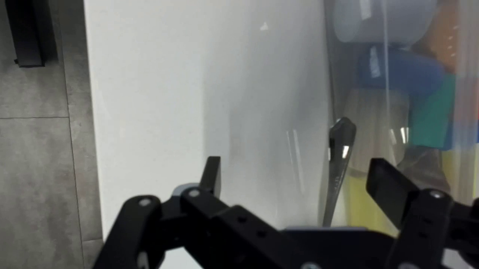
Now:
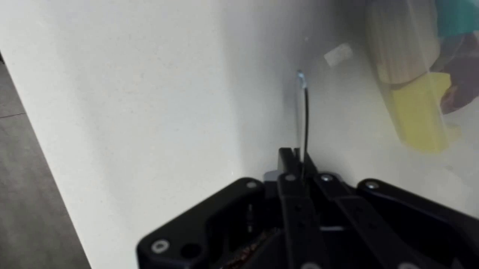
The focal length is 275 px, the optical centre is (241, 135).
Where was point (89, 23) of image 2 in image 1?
[172, 67]
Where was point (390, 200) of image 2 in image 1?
on the gripper
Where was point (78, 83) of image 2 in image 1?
[149, 117]
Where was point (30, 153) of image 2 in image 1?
[19, 158]
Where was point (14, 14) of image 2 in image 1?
[112, 50]
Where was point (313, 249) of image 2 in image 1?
on the gripper
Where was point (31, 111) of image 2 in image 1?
[100, 137]
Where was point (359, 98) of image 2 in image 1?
hidden
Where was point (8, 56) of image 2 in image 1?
[94, 85]
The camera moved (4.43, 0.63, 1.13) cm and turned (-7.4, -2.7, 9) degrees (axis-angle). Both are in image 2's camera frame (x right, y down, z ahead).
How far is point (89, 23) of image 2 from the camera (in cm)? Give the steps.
Same point in image 1: (172, 67)
Lens distortion: small
Without the rotation = (172, 67) rotated by (7.4, 2.7, -9) degrees = (170, 40)
Shift in x = 170 − 89 = 81 px
Pixels from centre = 170 − 241 = -71 px
Depth = (focal length × move right − pixels from centre × move ahead) / shift = (275 × 4.43 − (-71) × 1.13) / 81 = (1218.25 − (-80.23)) / 81 = 1298.48 / 81 = 16.0 cm
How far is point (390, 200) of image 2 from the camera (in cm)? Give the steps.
Same point in image 1: it moves with the camera, so can't triangulate
Depth by eye ≈ 11.0 cm
